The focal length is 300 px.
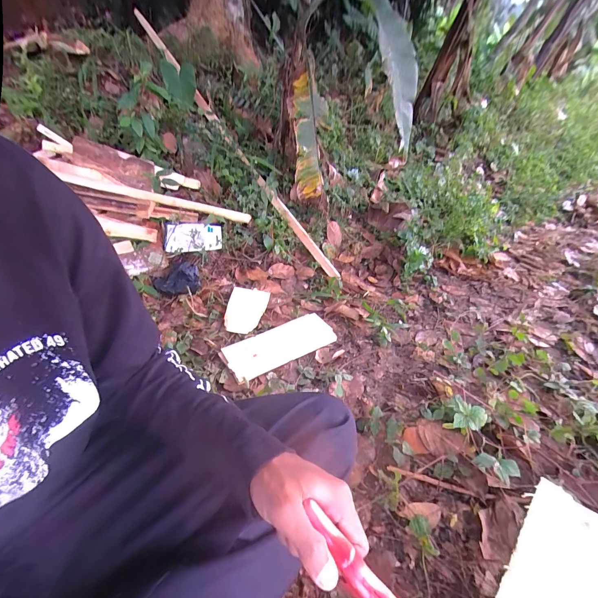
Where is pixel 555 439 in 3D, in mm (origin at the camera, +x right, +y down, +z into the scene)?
(510, 279, 579)

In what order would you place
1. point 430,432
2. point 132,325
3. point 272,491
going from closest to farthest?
1. point 272,491
2. point 132,325
3. point 430,432

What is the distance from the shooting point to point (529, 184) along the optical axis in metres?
1.881

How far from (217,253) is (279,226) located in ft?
0.814

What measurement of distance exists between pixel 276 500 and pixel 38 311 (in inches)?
9.10

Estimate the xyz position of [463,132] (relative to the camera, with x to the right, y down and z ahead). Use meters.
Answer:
(1.169, -1.177, 2.128)

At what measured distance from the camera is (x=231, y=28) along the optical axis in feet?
6.031

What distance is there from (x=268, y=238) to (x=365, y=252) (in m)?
0.418

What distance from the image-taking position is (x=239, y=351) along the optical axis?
79.8 cm

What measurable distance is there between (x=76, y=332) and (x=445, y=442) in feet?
2.130

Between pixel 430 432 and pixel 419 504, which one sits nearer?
pixel 419 504

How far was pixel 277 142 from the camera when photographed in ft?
4.414

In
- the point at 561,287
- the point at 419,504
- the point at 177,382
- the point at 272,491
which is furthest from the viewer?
the point at 561,287

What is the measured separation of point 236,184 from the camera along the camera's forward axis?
1.170m

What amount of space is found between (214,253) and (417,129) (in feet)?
5.272

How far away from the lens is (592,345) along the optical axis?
841 mm

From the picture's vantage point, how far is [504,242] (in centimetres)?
141.0

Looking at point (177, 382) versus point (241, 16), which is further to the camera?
point (241, 16)

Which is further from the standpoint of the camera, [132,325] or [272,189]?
[272,189]

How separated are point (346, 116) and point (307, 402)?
2.075 m

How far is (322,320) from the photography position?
0.919 meters

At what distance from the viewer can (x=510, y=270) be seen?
1187 millimetres

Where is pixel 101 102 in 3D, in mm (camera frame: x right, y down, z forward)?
(-762, -760, 1184)
